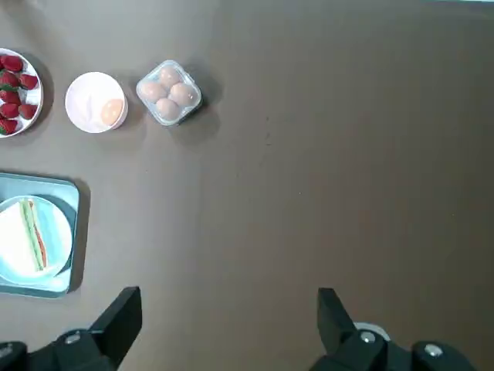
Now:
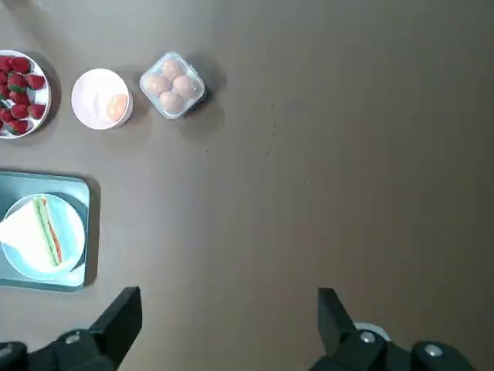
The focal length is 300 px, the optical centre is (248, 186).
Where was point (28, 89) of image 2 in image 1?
[19, 88]
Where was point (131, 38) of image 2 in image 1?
[129, 43]
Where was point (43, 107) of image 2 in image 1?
[34, 107]
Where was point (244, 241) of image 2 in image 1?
[234, 249]
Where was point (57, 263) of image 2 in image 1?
[41, 268]
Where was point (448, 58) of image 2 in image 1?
[433, 80]
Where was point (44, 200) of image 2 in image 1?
[31, 202]
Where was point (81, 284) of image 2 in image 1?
[66, 289]
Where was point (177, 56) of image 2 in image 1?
[175, 64]
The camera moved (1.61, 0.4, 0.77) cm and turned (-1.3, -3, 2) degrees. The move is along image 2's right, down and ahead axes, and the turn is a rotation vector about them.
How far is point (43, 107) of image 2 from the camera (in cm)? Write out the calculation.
In image 1: (34, 107)
Lens distortion: small
With the camera's turn undone = (34, 107) rotated by (1.3, 3, -2) degrees = (53, 110)
Shift in x = 53 - 43 = 10 px
Pixels from centre = 53 - 248 = -195 px
Depth = (focal length * move right - pixels from centre * move ahead) / shift = (300 * 1.61 - (-195) * 0.77) / 10 = (483 - (-150.15)) / 10 = 633.15 / 10 = 63.3 cm
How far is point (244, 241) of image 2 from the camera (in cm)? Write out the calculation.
In image 1: (234, 249)
Lens distortion: small
With the camera's turn undone = (234, 249) rotated by (1.3, 3, -2) degrees = (252, 242)
Shift in x = 252 - 244 = 8 px, too small to triangulate
Depth ~ 62.0 cm
